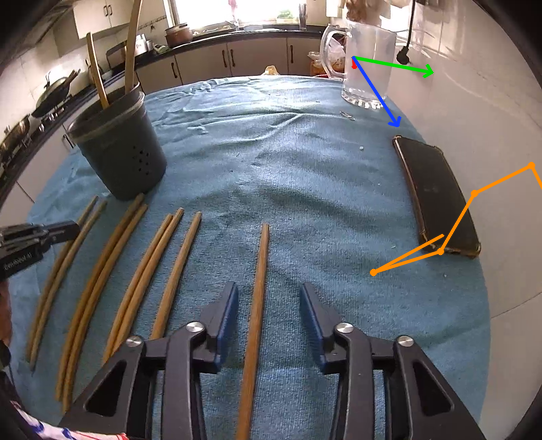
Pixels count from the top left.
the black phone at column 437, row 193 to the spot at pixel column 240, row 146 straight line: 22 centimetres
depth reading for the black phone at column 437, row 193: 16 centimetres
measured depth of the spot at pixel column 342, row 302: 12 centimetres
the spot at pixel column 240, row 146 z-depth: 21 centimetres
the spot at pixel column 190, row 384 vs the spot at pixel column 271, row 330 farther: the spot at pixel column 271, row 330
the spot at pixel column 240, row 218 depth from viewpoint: 16 centimetres
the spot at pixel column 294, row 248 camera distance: 15 centimetres
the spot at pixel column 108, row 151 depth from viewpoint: 13 centimetres
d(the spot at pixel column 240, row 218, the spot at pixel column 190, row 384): 13 centimetres
